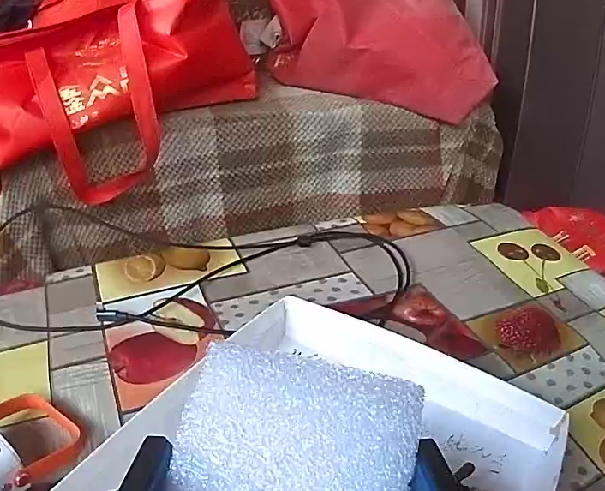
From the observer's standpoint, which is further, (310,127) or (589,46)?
(589,46)

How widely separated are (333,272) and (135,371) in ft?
0.788

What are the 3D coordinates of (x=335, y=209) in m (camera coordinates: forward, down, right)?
(0.764, -0.053, 0.047)

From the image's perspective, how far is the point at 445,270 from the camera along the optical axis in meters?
0.571

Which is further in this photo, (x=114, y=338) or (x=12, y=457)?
(x=114, y=338)

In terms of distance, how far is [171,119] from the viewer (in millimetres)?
647

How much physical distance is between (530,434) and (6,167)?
625mm

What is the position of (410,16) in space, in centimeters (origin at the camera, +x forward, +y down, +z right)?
(66.8, -31.7, 14.6)

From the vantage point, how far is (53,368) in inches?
16.31

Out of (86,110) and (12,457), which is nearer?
(12,457)

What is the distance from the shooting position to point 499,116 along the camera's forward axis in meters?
0.833

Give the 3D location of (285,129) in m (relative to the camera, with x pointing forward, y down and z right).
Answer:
(0.693, -0.154, -0.021)

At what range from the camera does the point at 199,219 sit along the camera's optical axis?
2.317ft

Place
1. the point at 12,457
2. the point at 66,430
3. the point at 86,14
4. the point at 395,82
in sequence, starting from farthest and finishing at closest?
1. the point at 395,82
2. the point at 86,14
3. the point at 66,430
4. the point at 12,457

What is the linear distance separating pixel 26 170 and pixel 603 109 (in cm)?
90.8

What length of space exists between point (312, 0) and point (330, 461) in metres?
0.778

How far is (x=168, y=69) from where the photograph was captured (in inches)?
22.86

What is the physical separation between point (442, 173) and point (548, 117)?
244 mm

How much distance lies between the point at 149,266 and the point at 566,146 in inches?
28.58

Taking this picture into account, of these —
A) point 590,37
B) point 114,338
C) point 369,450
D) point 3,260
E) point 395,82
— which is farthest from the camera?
point 590,37

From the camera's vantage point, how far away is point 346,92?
0.724 metres

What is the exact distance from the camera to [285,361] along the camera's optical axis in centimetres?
11.5

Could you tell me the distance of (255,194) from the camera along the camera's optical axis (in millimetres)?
718
